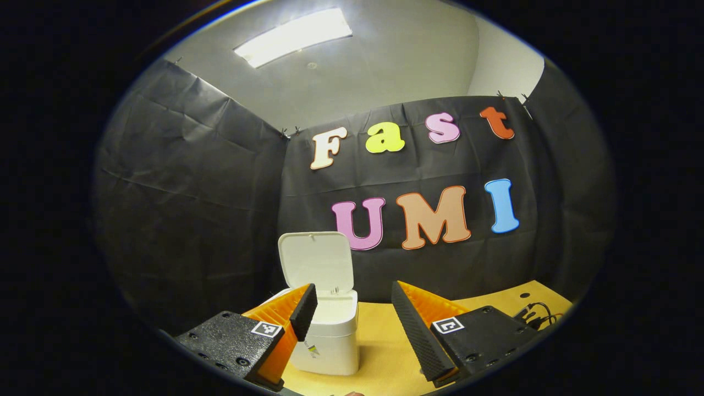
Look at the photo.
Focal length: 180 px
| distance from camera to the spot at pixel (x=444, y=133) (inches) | 32.3 |
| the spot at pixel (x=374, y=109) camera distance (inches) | 41.1 |
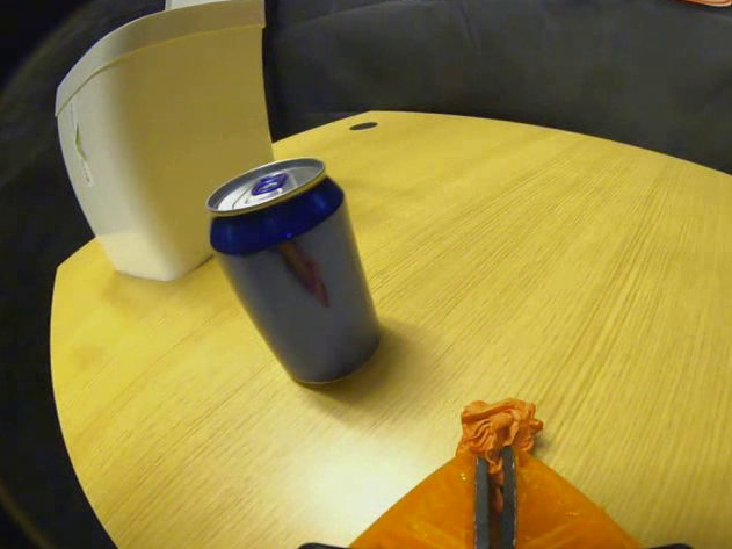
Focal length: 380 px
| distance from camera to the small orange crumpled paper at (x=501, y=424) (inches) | 5.1 |
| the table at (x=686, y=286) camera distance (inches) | 7.5 |
